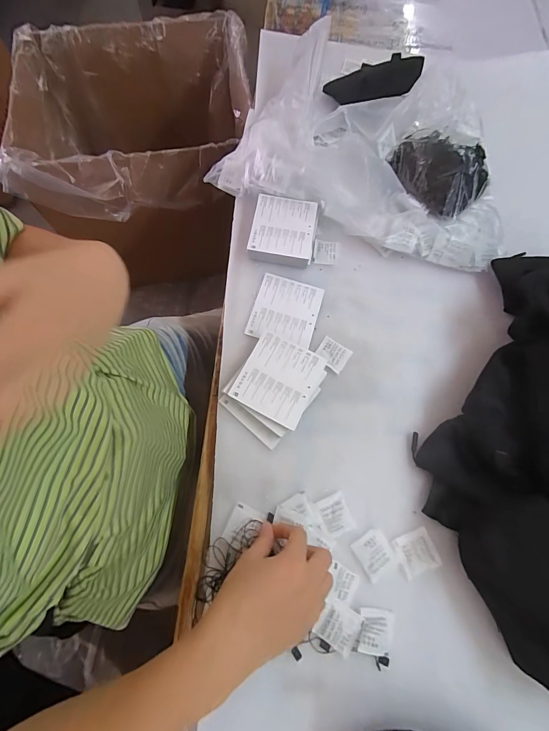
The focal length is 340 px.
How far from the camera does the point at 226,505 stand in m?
0.41

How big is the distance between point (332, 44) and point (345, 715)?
3.384 feet

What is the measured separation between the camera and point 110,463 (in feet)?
1.07

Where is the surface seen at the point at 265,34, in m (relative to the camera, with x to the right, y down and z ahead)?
(-0.020, -0.698, 0.625)

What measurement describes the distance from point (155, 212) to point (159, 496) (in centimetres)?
103.9

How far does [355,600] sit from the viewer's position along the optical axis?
0.40 metres

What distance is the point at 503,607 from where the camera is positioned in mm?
394

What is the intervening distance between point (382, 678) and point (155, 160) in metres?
0.96

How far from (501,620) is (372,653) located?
140 millimetres

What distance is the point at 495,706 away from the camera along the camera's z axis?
38.9cm

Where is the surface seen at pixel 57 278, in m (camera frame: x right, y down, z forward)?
(-0.129, -0.053, 0.188)

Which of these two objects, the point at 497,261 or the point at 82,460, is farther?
the point at 497,261

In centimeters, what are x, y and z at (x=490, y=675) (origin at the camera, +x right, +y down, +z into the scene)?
(21.7, 30.9, 39.7)

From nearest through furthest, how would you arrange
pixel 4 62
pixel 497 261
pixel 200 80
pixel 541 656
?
pixel 541 656, pixel 497 261, pixel 200 80, pixel 4 62

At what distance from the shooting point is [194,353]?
0.53m

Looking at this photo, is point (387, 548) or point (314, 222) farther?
point (314, 222)

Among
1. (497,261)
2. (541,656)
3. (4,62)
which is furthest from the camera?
(4,62)

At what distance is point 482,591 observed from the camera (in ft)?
1.32

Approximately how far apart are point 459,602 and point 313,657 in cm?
16.7

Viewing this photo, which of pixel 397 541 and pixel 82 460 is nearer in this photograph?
pixel 82 460

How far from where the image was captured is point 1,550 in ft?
0.80

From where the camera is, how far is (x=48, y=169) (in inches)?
27.17

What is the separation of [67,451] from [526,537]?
45.0cm
